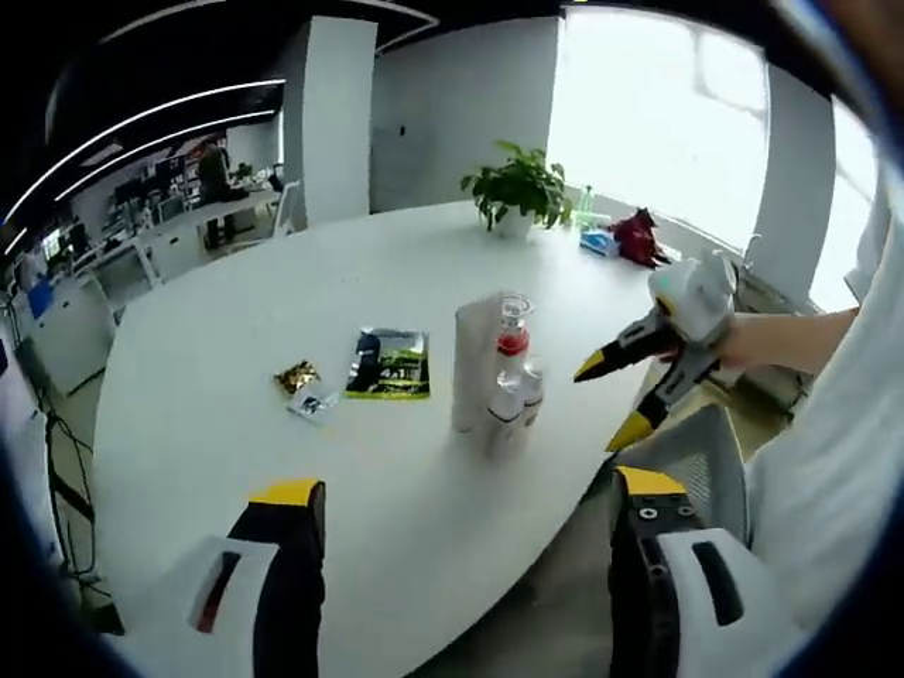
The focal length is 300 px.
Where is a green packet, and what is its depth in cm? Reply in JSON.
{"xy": [387, 370], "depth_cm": 42.9}
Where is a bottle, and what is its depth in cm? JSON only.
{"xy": [506, 399], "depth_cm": 26.2}
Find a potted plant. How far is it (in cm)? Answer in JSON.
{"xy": [516, 194], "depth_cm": 89.4}
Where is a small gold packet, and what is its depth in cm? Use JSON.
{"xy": [300, 375], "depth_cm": 40.7}
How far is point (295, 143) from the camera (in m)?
2.042
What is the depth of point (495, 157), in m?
2.394
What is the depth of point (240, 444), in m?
0.293
